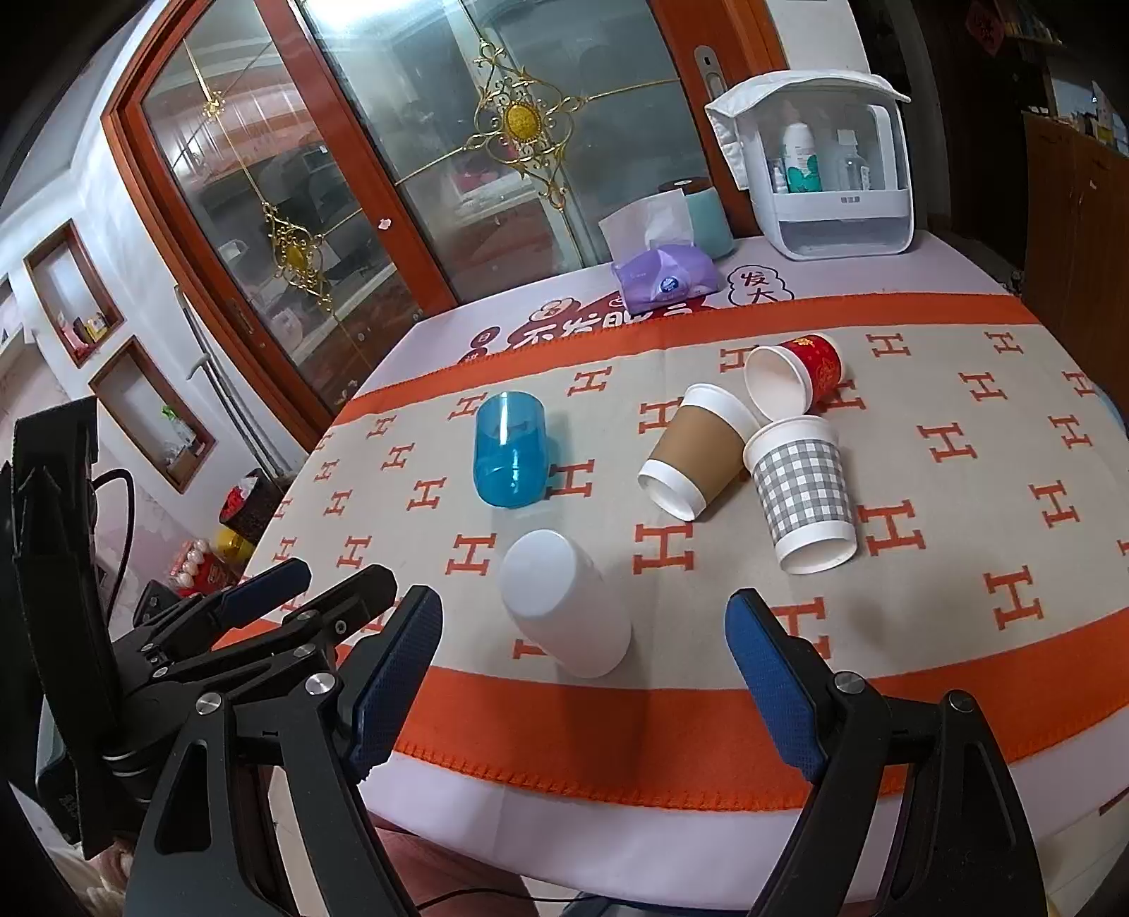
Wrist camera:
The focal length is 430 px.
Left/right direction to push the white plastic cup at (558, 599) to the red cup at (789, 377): right.
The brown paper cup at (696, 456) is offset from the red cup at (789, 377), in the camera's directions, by 0.088 m left, 0.067 m down and 0.020 m back.
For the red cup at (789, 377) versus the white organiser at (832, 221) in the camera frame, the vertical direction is down.
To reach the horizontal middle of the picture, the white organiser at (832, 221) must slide left.
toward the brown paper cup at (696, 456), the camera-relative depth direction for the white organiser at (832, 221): closer
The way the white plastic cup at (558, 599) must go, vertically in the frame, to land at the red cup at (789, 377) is up.
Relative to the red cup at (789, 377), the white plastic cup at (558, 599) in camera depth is closer.
